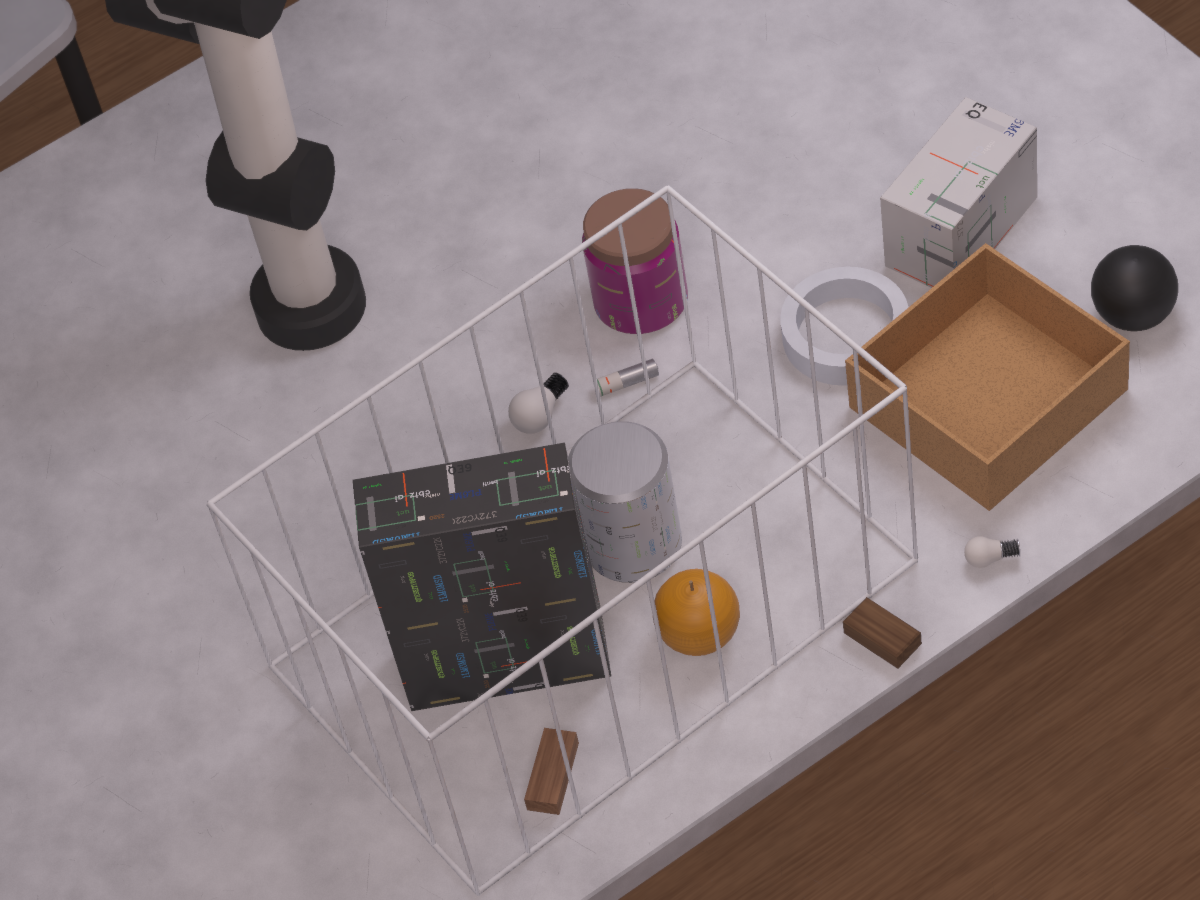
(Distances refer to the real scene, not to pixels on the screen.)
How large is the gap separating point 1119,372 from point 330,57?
771 millimetres

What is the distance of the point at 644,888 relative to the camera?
3060 mm

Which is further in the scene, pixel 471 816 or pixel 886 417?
pixel 886 417

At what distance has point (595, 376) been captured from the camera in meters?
2.31

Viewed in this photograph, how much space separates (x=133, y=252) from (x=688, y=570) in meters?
0.61

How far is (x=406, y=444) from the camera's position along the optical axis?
7.809ft

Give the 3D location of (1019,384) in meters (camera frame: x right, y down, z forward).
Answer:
(0.323, -0.050, 2.339)

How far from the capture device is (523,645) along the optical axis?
218.0 centimetres

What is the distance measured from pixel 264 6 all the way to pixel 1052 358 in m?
0.66

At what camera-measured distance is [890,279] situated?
7.943 ft

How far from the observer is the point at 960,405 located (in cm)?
233.4

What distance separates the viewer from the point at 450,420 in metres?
2.39

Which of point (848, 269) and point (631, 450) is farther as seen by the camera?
point (848, 269)

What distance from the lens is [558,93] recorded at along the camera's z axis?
2.59 meters

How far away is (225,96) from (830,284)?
50.0 cm

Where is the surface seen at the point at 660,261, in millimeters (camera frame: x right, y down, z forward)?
(47, -146, 2355)

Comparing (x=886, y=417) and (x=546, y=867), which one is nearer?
(x=546, y=867)
